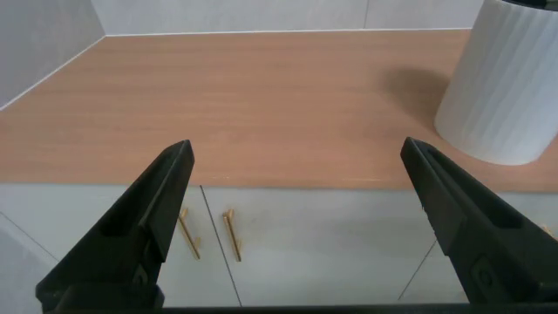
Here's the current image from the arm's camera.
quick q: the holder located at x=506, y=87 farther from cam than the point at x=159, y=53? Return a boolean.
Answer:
false
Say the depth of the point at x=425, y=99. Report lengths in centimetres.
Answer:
In this image, the depth of the point at x=425, y=99 is roughly 53.7 cm.
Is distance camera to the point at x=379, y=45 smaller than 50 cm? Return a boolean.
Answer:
false
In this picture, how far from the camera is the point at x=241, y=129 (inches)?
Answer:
The point at x=241, y=129 sits 18.8 in from the camera.
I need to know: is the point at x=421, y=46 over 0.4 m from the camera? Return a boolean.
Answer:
true
